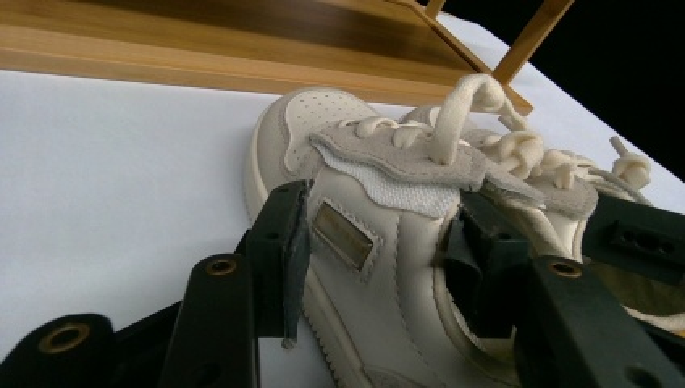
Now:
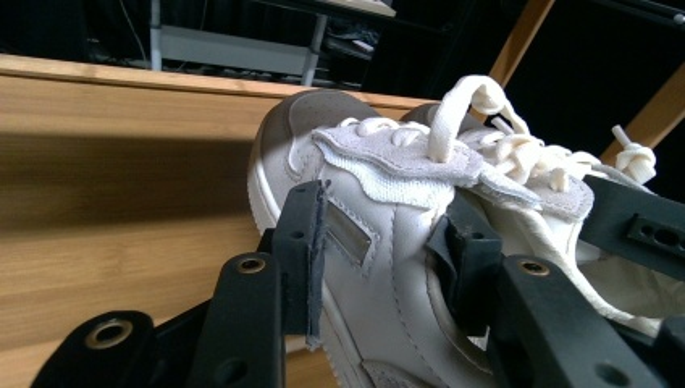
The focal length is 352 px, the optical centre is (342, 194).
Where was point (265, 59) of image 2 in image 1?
out of view
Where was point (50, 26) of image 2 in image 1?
out of view
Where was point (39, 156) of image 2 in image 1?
out of view
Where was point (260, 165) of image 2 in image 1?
moved
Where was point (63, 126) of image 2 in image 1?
out of view
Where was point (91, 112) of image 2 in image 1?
out of view
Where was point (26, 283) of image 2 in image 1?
out of view
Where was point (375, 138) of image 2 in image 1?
moved
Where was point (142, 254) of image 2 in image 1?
out of view
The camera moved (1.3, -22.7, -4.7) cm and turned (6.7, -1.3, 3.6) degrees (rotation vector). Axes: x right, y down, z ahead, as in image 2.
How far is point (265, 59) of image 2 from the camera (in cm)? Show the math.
In image 1: out of view, so can't triangulate
Estimated depth ≈ 186.2 cm
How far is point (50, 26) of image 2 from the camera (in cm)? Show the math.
In image 1: out of view, so can't triangulate
Estimated depth ≈ 138.4 cm
